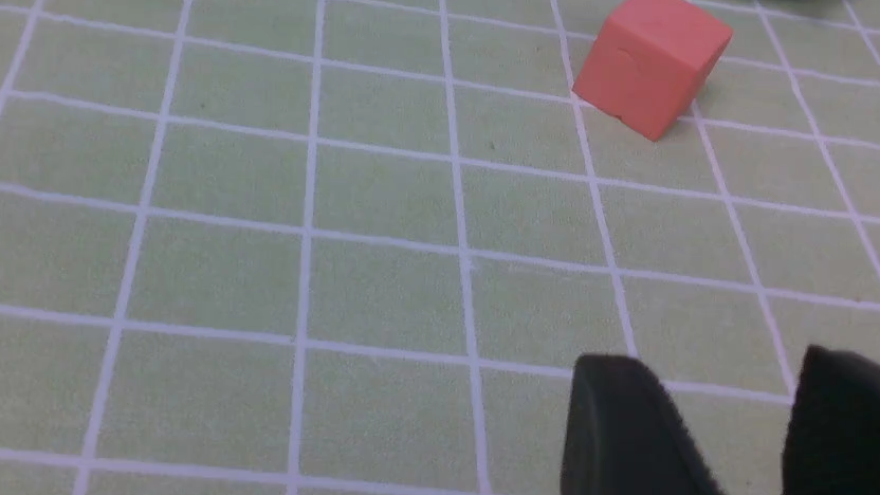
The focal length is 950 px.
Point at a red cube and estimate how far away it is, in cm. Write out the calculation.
Position in the image: (659, 46)
Edges: (616, 116), (685, 1)
Size in pixels = √((685 − 616)² + (116 − 1)²) = 134 px
Actual size ≈ 4.5 cm
Depth = focal length × actual size / size in pixels = 950 × 4.5 / 134 = 31.9 cm
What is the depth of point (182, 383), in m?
0.225
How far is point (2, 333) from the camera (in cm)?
22.5
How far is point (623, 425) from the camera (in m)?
0.098
